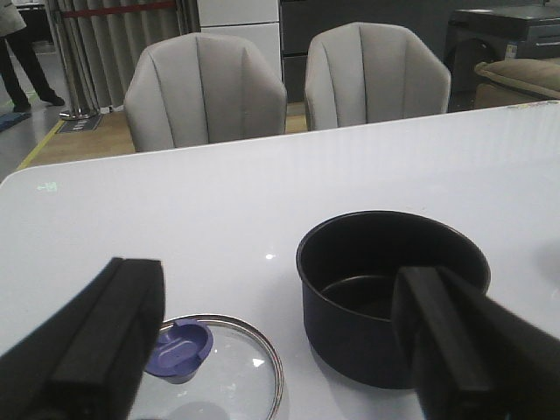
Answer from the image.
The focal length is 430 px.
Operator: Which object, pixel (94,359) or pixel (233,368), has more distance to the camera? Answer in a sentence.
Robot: Between pixel (233,368) and pixel (94,359), the one that lies farther from the camera is pixel (233,368).
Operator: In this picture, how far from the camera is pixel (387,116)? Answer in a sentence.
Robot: The photo places pixel (387,116) at a depth of 145.0 cm.
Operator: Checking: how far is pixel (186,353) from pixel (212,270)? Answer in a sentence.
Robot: A straight line from pixel (186,353) to pixel (212,270) would be 18.4 cm long.
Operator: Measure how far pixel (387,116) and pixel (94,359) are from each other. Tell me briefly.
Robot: Straight-line distance, pixel (387,116) to pixel (94,359): 145.7 cm.
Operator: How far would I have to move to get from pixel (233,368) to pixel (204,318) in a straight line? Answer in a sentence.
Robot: The estimated distance from pixel (204,318) to pixel (233,368) is 6.9 cm.
